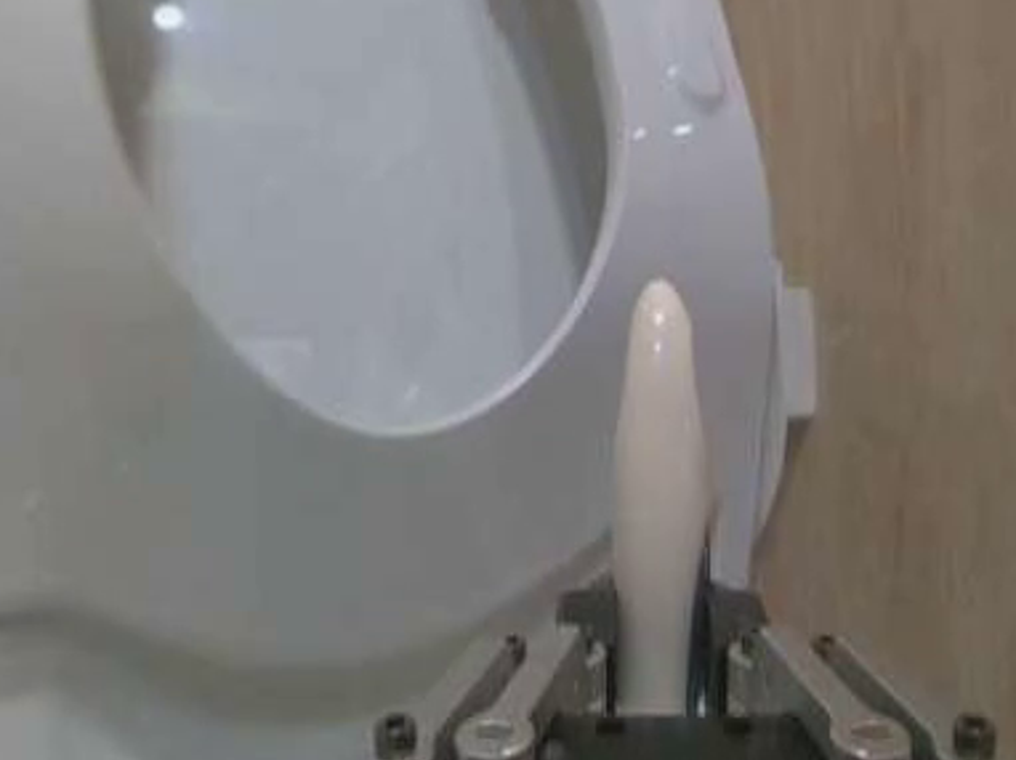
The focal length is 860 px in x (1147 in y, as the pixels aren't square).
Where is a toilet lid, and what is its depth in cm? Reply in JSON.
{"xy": [75, 386], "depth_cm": 25.6}
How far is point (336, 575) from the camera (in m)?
0.296
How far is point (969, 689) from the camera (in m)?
0.697
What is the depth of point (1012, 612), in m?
0.669
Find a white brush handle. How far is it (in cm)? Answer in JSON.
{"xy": [660, 519], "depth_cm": 19.1}
